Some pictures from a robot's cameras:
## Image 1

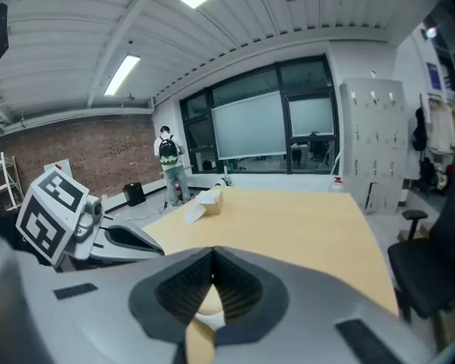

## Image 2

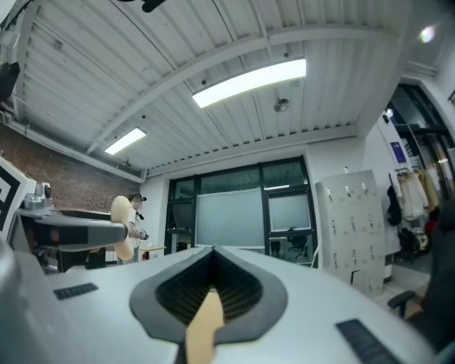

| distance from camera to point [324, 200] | 5.4 feet |
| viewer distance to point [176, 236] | 10.3 feet |
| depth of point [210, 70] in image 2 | 4.0 feet |
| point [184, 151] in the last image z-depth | 9.4 feet |
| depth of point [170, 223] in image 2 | 10.6 feet |
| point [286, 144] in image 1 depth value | 7.7 feet |
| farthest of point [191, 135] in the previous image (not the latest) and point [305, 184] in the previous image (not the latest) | Point [191, 135] in the previous image (not the latest) |
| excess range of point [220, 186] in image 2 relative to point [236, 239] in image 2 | 1.7 feet |
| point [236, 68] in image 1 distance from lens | 6.8 feet |
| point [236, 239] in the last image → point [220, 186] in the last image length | 4.1 feet |
